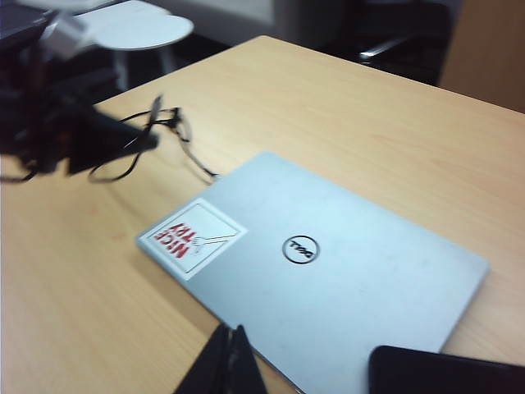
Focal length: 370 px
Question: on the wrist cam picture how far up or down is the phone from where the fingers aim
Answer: Down: 20 cm.

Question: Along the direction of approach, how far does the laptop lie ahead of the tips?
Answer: Roughly 22 cm.

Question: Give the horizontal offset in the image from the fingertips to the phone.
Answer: Right: 11 cm.

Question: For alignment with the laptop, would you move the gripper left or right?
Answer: Right.

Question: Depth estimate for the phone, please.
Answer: Roughly 30 cm.

